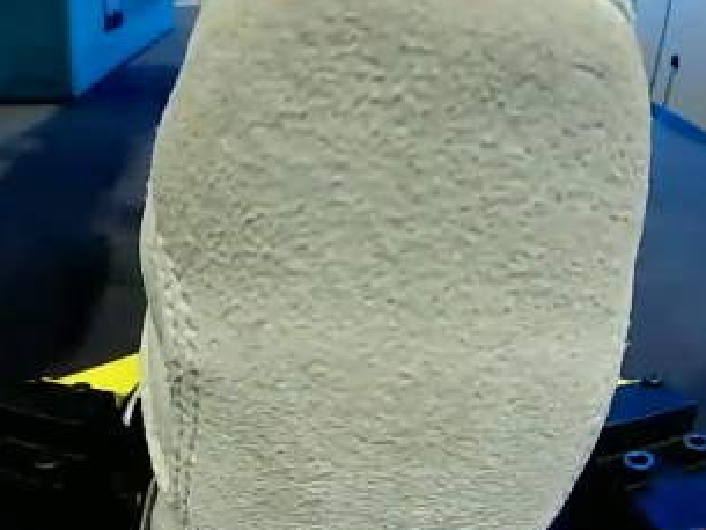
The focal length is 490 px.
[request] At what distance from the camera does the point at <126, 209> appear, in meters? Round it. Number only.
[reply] 0.22
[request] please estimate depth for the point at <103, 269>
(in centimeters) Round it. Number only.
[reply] 18
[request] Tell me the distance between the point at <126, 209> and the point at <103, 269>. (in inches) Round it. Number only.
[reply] 2
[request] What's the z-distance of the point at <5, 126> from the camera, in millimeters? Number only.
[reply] 286
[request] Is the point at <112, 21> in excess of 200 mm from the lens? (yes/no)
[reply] yes
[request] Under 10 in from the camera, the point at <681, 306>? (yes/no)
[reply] yes
